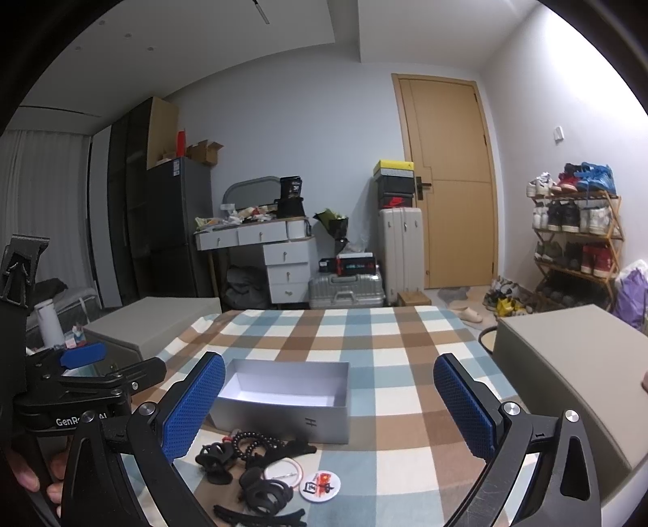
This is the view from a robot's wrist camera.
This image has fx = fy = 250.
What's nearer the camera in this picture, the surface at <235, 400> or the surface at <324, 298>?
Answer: surface at <235, 400>
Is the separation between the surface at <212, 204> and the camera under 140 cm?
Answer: No
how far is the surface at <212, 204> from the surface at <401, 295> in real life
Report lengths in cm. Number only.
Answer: 194
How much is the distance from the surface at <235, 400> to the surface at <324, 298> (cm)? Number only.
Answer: 133
